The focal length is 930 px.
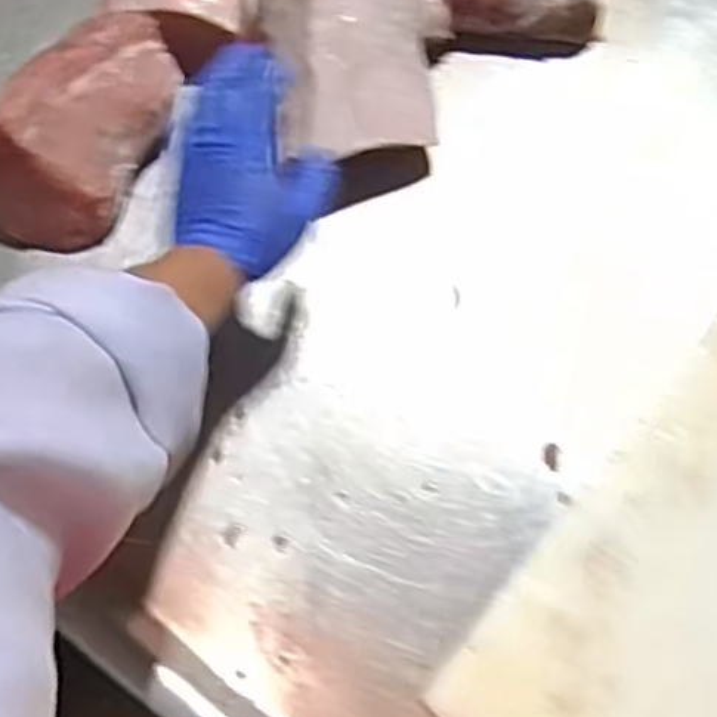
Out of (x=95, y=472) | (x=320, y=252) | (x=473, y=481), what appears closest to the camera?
(x=95, y=472)

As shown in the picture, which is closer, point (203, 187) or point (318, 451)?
point (203, 187)

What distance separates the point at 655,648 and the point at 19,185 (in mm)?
521

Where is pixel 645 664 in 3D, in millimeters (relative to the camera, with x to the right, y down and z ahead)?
(137, 146, 448)

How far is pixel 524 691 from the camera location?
0.436 metres

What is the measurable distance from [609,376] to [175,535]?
328mm

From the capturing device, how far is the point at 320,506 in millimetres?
657

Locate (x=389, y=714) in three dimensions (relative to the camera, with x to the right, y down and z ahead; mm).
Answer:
(20, 229, 609)

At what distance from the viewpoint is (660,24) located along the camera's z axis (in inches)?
31.47

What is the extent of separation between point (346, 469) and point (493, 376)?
12.6 cm

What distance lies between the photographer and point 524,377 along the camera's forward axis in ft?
2.231

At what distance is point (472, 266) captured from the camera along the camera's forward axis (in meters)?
0.721

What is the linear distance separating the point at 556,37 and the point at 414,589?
467 millimetres

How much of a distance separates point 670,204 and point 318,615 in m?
0.428

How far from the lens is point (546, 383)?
67.6 centimetres

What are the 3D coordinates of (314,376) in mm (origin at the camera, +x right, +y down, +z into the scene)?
(-32, 13, 685)

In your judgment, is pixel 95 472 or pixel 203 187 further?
pixel 203 187

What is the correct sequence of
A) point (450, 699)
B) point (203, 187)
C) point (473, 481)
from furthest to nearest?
point (473, 481) > point (203, 187) > point (450, 699)

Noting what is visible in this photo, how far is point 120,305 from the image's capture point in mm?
414

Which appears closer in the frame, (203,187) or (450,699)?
(450,699)

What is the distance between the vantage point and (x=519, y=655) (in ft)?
1.443

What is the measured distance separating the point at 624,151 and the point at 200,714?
537 millimetres

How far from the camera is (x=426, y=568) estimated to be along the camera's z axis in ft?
2.085
